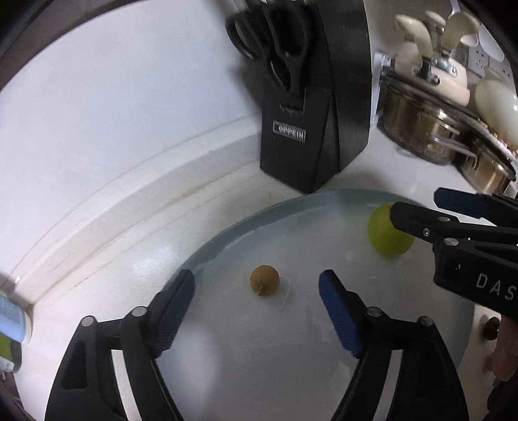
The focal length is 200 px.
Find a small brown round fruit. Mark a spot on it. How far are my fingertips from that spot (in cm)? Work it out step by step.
Where the fingertips would meet: pixel (256, 271), depth ≈ 13.1 cm
Small brown round fruit: pixel (265, 281), depth ≈ 13.8 cm
Forward = object depth - fingertip depth = 13.8 - 13.1 = 0.7 cm
Right of the fingertips ≈ 0.6 cm
Down from the fingertips ≈ 0.9 cm
Total distance = √(forward² + right² + down²) = √(0.7² + 0.6² + 0.9²) = 1.3 cm
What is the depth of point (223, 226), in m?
0.207
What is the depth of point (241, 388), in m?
0.102
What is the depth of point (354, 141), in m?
0.227
